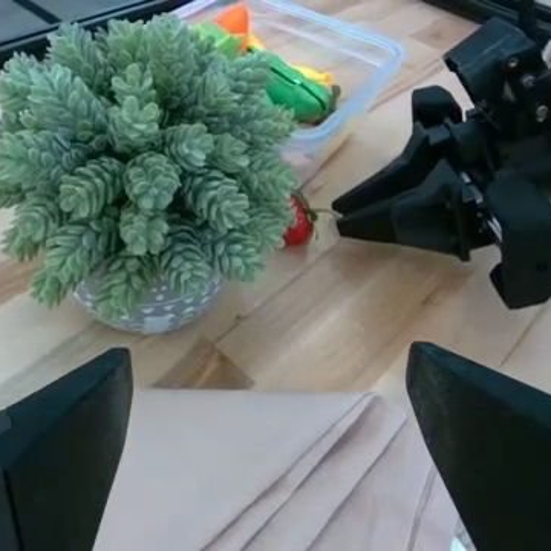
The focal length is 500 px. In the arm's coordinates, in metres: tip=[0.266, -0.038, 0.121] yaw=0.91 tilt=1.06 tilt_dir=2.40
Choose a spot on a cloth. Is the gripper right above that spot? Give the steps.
Cloth: at (233, 458)
Where the gripper would land: (209, 512)
Offset right in the picture ≈ 0.009 m
Offset up in the picture ≈ 0.022 m
Picture right, in the arm's axes = (cos(yaw), sin(yaw)) = (cos(0.91), sin(0.91)) = (0.614, 0.790)
Picture up, in the arm's axes = (-sin(yaw), cos(yaw)) = (-0.790, 0.614)
Move = offset right × picture right + offset up × picture up = 0.009 × (0.614, 0.790) + 0.022 × (-0.790, 0.614) = (-0.012, 0.021) m
Target = tip + move = (0.266, -0.038) + (-0.012, 0.021) = (0.254, -0.017) m
Length of the move = √((-0.012)² + 0.021²) = 0.024 m
Lined up (within 0.02 m)? 0.024 ≥ 0.02, so no
